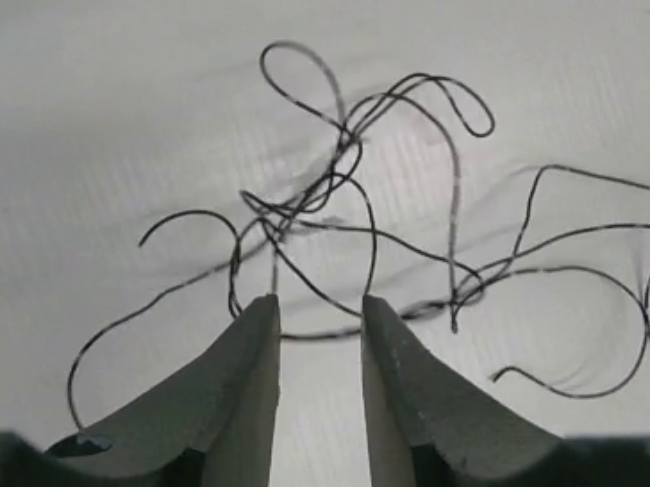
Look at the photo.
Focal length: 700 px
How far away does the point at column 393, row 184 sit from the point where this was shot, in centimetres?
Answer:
28.9 cm
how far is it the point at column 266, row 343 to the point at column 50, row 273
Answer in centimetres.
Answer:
17.0 cm
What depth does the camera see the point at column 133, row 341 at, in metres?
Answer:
0.273 m
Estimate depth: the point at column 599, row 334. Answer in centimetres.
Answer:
31.4 cm
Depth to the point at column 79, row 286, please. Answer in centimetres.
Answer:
26.7 cm
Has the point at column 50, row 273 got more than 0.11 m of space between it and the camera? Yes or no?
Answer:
Yes
